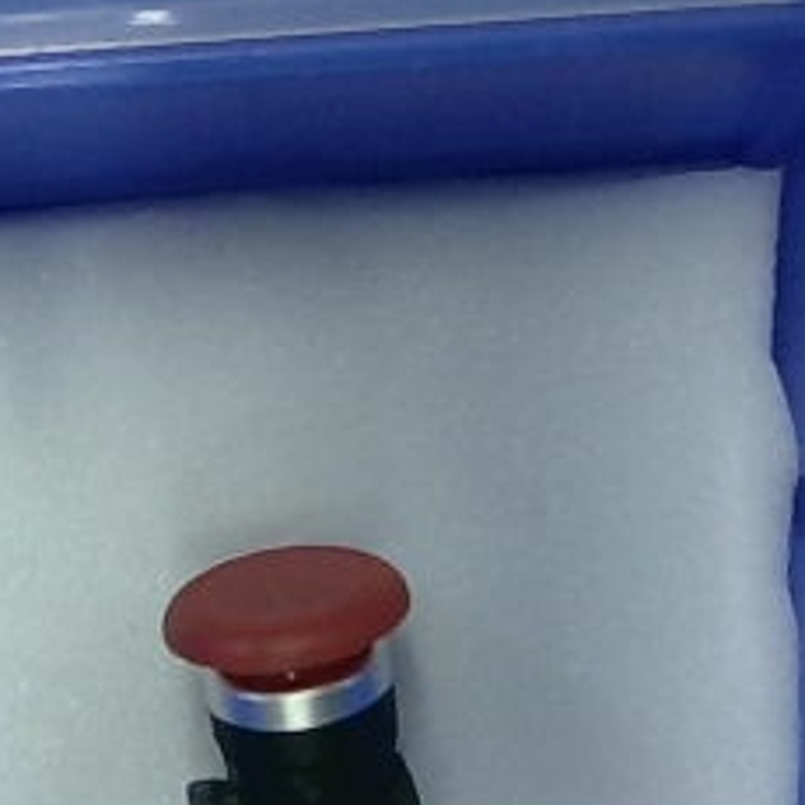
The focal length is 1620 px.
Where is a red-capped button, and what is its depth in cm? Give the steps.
Pixel: (299, 610)
Edge pixels: (166, 616), (404, 616)
Size in pixels = 404 - 166 = 238 px
True size ≈ 3.7 cm
Depth = focal length × true size / size in pixels = 1620 × 3.7 / 238 = 25.2 cm
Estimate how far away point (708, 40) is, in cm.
22.3
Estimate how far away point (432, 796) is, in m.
0.270
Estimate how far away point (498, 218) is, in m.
0.260
